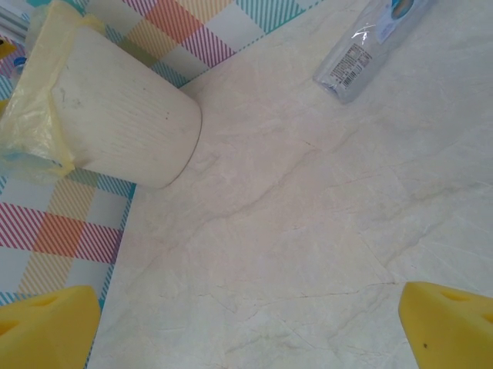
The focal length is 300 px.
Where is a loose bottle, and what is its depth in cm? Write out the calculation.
Position in the image: (370, 45)
Edge pixels: (353, 23), (390, 53)
Size in the image = sqrt((390 - 353)**2 + (53 - 23)**2) = 48 px
Real size ~ 5.8 cm
Distance from the camera = focal length * real size / size in the image = 300 * 5.8 / 48 = 36.2 cm
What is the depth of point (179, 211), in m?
0.579
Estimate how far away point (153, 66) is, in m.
0.739
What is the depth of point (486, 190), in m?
0.248
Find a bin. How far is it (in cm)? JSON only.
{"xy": [115, 115], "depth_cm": 50.1}
